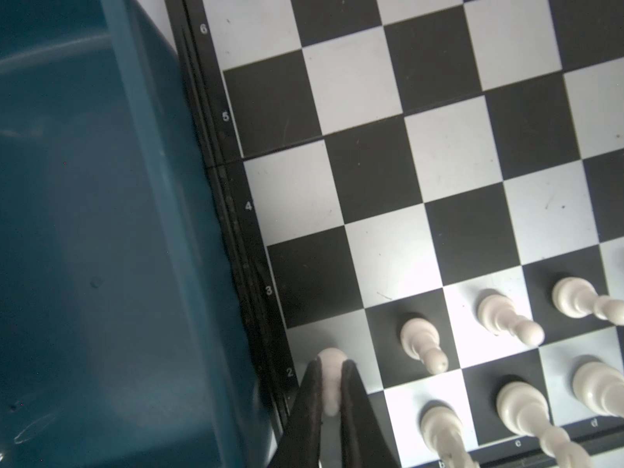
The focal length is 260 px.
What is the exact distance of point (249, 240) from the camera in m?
0.117

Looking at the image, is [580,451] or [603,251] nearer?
[580,451]

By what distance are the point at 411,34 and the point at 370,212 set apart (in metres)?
0.073

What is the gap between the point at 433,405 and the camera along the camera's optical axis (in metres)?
0.115

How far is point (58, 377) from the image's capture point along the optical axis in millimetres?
145

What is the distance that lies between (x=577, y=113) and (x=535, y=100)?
0.019 meters

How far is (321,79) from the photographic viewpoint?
0.112m

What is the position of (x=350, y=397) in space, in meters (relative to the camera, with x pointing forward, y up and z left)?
(0.074, -0.043, -0.011)

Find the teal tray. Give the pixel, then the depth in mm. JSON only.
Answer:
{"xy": [83, 242], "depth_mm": 140}

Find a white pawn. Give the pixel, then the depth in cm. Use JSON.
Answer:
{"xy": [330, 359], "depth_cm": 10.5}

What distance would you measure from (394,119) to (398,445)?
0.135 m

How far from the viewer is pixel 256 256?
11.8 centimetres

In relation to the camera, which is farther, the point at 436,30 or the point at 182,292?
the point at 436,30

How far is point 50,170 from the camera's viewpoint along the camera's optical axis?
0.456 ft

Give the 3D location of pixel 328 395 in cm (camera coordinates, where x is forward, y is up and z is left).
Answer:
(9.0, -5.1, -0.6)

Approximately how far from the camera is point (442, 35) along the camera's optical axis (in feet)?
0.350

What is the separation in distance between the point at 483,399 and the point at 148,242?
0.172 metres

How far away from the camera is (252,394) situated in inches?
4.16

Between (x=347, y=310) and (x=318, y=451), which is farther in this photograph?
(x=347, y=310)
